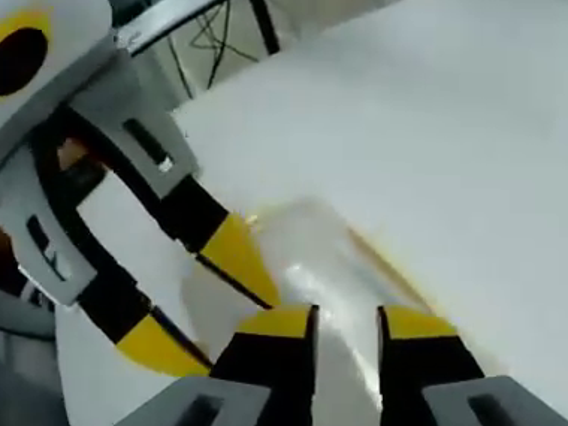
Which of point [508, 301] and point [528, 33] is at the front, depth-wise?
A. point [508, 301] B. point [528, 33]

A. point [508, 301]

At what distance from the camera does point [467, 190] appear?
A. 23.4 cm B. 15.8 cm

A. 23.4 cm

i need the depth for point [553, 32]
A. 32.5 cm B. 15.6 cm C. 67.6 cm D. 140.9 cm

A. 32.5 cm

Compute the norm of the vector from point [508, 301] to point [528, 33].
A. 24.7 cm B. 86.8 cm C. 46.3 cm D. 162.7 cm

C. 46.3 cm

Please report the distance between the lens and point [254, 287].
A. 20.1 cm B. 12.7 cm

B. 12.7 cm

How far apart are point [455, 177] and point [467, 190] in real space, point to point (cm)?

1.9 cm

